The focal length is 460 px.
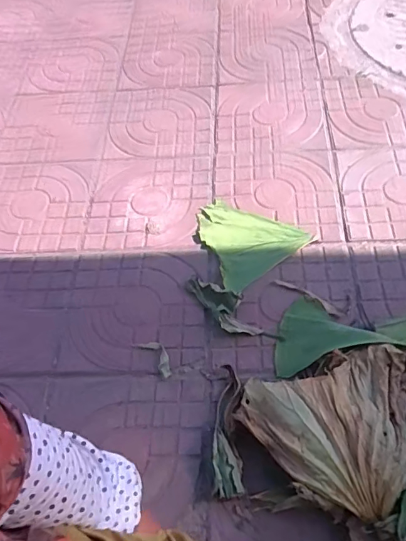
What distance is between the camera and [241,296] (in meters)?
0.966

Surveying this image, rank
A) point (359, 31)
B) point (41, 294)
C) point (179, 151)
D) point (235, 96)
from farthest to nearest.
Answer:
point (359, 31) > point (235, 96) > point (179, 151) > point (41, 294)

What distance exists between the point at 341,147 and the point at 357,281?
1.469 feet

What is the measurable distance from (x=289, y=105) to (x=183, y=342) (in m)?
0.810

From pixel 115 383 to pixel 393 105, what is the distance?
1090mm

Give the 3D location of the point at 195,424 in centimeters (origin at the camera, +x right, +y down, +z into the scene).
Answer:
(-1.4, 28.4, 83.1)

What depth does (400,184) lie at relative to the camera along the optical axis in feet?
3.740

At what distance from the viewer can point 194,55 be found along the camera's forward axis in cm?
158.5

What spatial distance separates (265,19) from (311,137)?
2.241 feet

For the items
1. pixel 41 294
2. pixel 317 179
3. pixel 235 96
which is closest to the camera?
pixel 41 294

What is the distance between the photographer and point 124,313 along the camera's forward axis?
0.988 m

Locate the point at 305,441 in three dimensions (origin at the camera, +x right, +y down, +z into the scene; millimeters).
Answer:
(159, 265, 692)

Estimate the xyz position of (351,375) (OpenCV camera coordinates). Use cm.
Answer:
(25.6, 18.1, 77.2)

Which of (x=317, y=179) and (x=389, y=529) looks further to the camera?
(x=317, y=179)

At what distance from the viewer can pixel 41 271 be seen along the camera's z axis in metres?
1.080

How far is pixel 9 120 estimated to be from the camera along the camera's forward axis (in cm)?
142.6

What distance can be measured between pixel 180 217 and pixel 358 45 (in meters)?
0.918

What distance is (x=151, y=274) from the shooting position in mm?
1042

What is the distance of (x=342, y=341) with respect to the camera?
828 mm

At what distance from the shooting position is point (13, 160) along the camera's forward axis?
4.360ft

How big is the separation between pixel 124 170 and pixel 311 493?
3.042 ft

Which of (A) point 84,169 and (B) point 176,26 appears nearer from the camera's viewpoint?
(A) point 84,169
